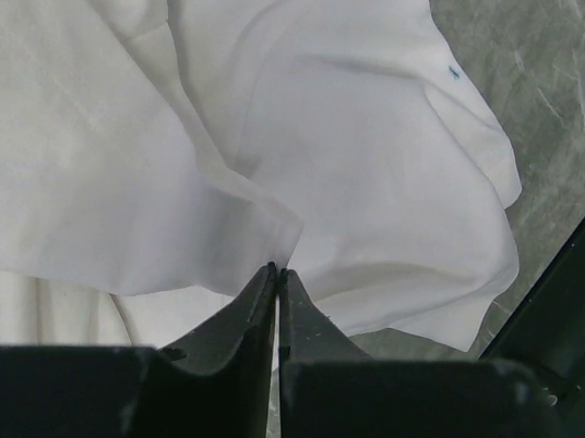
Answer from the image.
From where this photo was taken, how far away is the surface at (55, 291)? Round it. Estimated at 7 inches.
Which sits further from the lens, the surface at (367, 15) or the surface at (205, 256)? That's the surface at (367, 15).
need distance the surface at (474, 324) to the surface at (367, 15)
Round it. ~7 inches
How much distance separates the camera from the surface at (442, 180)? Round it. I'd estimate 8 inches.
